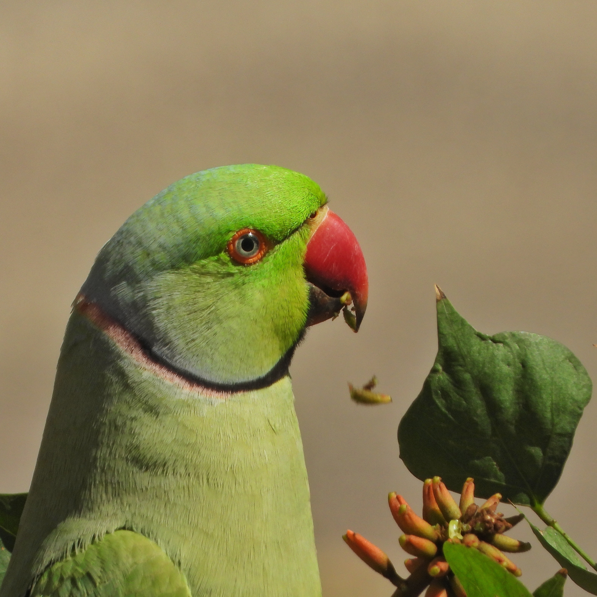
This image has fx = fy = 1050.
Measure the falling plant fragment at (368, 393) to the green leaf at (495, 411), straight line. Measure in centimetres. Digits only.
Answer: 5.5
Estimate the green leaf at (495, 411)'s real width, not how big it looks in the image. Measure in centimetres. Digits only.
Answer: 4.4
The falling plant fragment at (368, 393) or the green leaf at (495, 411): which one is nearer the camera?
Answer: green leaf
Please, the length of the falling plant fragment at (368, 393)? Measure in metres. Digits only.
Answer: 0.010
